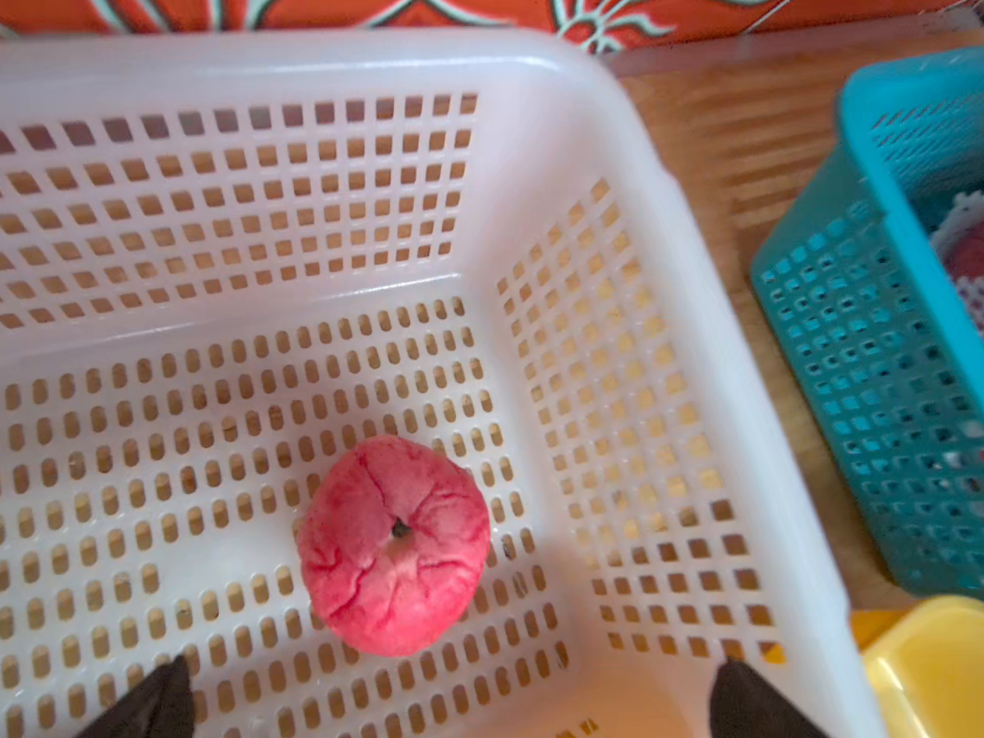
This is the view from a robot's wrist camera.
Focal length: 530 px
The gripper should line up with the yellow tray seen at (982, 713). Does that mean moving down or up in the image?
down
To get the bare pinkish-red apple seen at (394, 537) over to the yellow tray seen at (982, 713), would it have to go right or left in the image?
right
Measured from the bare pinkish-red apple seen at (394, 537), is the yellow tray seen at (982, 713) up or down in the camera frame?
down
